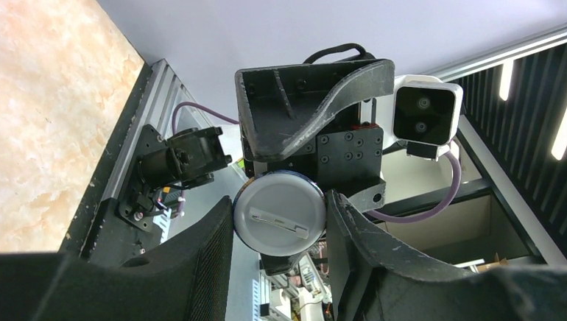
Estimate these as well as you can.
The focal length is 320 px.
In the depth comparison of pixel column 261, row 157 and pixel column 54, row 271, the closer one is pixel column 54, row 271.
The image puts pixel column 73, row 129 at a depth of 17 inches.
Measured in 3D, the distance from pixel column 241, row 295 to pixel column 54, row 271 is 30 inches.
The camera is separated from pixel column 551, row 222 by 130 inches.
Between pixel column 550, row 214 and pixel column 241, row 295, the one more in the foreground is pixel column 241, row 295.
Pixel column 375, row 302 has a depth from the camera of 3 inches.
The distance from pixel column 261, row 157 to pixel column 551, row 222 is 169 inches.
